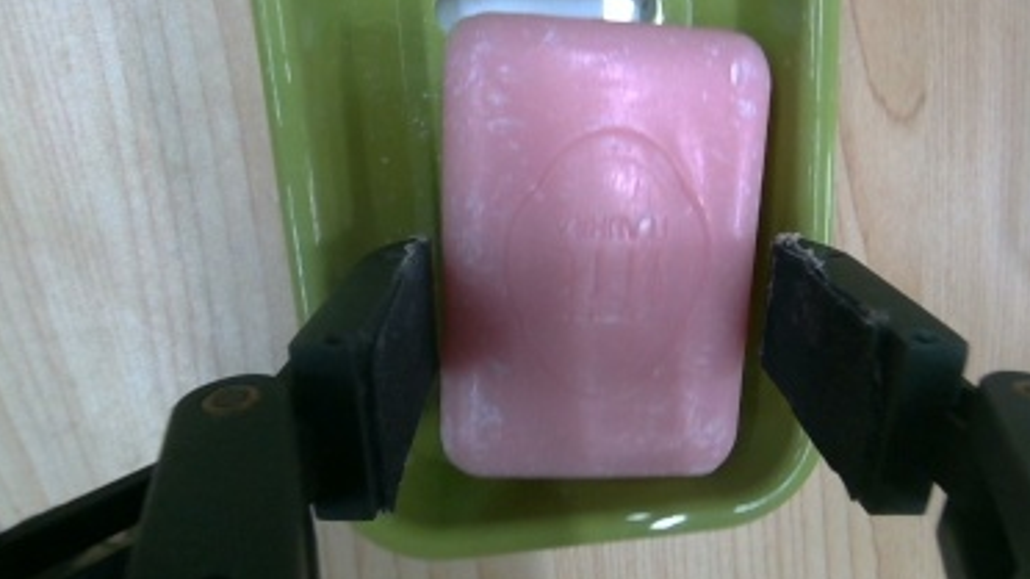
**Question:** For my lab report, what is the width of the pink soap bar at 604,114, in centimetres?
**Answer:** 4

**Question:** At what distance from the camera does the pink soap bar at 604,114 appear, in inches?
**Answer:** 3

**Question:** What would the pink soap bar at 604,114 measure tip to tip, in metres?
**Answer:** 0.07

